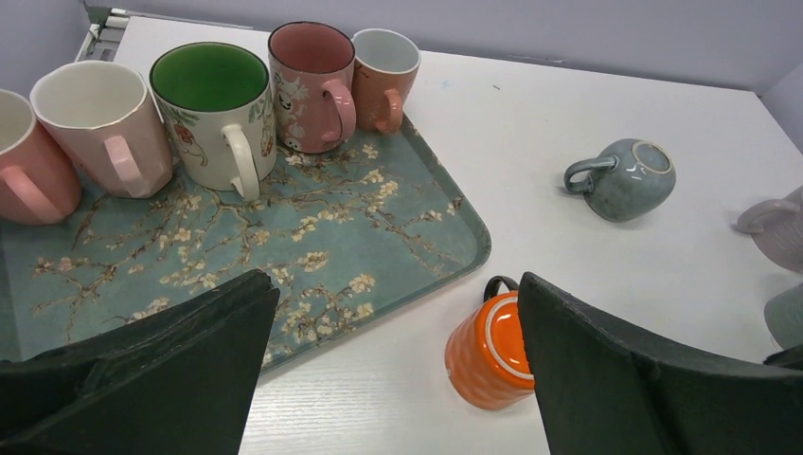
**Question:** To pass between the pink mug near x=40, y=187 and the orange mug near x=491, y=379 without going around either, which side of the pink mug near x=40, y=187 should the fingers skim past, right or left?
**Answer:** right

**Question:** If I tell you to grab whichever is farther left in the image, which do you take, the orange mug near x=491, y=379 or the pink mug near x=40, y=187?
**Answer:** the pink mug

